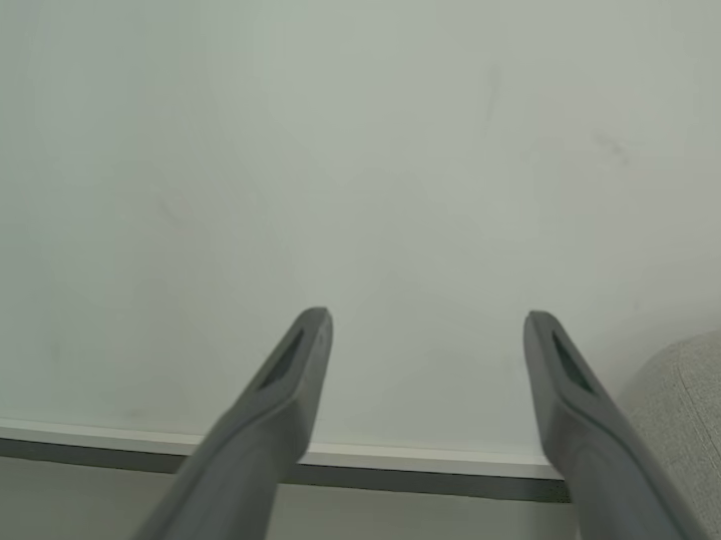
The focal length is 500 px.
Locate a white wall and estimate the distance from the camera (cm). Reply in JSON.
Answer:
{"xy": [396, 94], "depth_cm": 42.5}

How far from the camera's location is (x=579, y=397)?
8.0 centimetres

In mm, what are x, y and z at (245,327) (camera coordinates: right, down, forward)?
(-128, 64, 571)

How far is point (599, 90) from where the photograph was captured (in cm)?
38.2

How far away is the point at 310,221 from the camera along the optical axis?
1.627 ft

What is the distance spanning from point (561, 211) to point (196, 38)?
1.149ft

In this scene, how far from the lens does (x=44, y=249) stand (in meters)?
0.59

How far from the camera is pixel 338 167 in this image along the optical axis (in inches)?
18.32

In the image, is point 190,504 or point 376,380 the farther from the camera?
point 376,380

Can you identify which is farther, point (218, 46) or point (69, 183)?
point (69, 183)

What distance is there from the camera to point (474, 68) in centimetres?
40.0

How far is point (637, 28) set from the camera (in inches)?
14.07

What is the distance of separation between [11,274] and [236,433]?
2.144 feet

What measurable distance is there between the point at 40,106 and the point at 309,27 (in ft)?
0.91

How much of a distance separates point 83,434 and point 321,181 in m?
0.51

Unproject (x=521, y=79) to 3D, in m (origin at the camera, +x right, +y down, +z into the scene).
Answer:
(0.131, -0.157, 0.395)

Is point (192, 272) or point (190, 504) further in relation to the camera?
point (192, 272)

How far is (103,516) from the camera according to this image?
2.136ft
